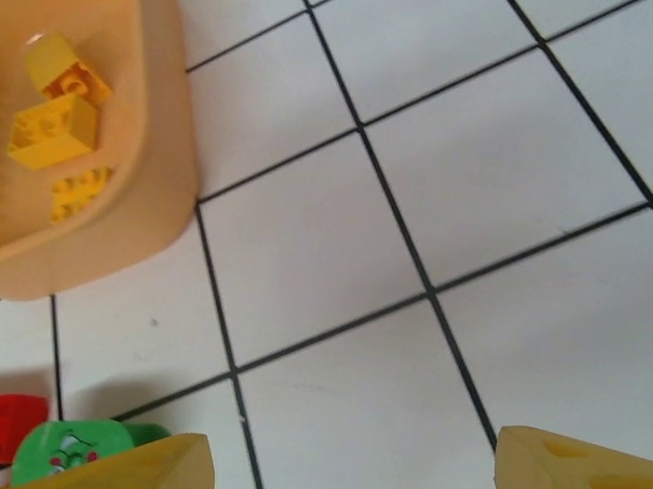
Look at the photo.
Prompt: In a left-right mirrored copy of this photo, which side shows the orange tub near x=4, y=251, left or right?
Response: Right

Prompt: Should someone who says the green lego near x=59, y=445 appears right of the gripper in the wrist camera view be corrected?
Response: Yes

